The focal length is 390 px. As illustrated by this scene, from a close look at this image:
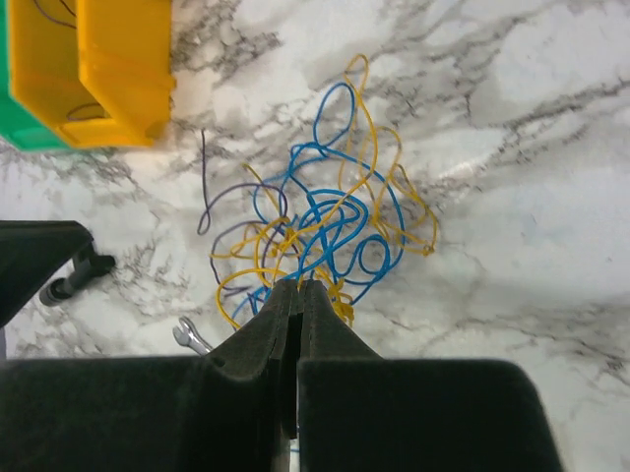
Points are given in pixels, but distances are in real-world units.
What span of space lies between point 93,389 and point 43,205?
1.855ft

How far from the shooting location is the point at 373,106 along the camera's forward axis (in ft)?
0.769

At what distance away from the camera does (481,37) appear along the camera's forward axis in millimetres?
199

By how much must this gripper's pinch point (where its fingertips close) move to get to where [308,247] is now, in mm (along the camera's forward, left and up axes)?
(109, 0, 14)

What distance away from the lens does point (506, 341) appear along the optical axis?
0.663 feet

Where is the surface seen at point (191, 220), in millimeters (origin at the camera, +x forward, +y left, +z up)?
(333, 109, 15)

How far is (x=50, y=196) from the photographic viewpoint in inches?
18.73

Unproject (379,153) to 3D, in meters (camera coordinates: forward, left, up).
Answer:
(0.234, -0.037, 0.051)

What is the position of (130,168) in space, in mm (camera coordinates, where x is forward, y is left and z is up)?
(378, 184, 68)

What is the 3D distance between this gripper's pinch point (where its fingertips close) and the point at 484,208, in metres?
0.115

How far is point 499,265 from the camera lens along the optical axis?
201 mm

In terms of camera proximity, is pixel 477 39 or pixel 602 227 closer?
pixel 602 227

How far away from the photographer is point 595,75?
0.174 m

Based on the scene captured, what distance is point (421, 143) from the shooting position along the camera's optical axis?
0.721 feet

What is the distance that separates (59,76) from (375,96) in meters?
0.299

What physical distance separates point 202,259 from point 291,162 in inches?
4.78

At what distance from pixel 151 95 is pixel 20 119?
0.730 feet

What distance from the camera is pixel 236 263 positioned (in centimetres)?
30.6

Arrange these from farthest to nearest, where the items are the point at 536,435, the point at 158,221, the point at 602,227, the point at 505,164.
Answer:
the point at 158,221 > the point at 505,164 > the point at 602,227 > the point at 536,435

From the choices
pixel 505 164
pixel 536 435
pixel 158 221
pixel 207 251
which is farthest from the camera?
pixel 158 221

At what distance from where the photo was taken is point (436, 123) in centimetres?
21.4

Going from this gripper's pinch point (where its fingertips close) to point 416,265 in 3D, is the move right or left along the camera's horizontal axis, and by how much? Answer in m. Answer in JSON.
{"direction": "right", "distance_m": 0.064}

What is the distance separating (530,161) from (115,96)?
28.3cm

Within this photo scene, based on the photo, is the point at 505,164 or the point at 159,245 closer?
the point at 505,164

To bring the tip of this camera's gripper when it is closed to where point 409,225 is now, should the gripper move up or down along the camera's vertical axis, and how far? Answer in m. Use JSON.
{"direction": "up", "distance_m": 0.027}

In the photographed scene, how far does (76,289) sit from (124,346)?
8.4 cm
